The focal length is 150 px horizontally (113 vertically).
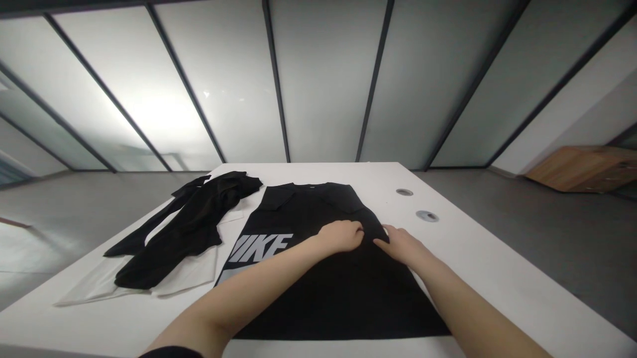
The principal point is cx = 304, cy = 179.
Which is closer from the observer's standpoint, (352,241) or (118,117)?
(352,241)

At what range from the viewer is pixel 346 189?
2.381 ft

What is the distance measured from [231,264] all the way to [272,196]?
1.168ft

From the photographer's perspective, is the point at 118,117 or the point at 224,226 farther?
the point at 118,117

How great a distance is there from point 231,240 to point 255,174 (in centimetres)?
51.9

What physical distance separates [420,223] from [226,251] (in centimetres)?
63.1

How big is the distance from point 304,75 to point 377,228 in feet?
6.301

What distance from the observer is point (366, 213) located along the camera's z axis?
0.574 meters

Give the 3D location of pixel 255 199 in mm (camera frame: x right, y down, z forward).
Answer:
(-220, 117, 691)

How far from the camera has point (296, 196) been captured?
2.274 ft

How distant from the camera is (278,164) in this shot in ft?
3.545

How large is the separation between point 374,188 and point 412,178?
0.281m

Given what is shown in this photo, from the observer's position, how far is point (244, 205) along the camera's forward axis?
2.162 feet

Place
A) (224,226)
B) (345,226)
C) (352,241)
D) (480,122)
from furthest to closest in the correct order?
1. (480,122)
2. (224,226)
3. (345,226)
4. (352,241)

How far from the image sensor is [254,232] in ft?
1.705

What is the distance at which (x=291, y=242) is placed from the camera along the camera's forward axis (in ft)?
1.561

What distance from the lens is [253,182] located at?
0.779 m

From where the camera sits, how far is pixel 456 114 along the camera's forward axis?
6.083 ft

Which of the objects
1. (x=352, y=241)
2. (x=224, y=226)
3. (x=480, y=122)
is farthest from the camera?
(x=480, y=122)

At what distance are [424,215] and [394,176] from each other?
0.349 metres

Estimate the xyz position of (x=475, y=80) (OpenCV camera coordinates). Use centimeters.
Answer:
(169.7, -131.2, 153.6)

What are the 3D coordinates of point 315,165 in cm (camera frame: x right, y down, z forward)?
(7.1, -13.3, 104.4)

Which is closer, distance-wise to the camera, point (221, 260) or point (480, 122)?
point (221, 260)
